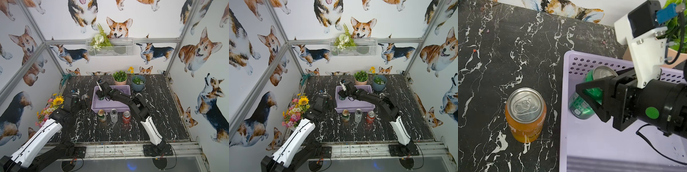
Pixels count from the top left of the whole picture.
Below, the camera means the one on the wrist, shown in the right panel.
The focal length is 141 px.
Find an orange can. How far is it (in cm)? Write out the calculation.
Location: (525, 114)
Edge pixels: (504, 110), (544, 120)
Span in pixels = sqrt((544 - 504)^2 + (120 - 110)^2) = 41 px
True span ≈ 5.9 cm
Distance = focal length * true span / span in pixels = 141 * 5.9 / 41 = 20.3 cm
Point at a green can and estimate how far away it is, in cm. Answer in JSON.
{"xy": [582, 108], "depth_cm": 28.9}
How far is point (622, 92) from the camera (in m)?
0.177
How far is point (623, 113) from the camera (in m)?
0.187
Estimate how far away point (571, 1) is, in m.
0.467
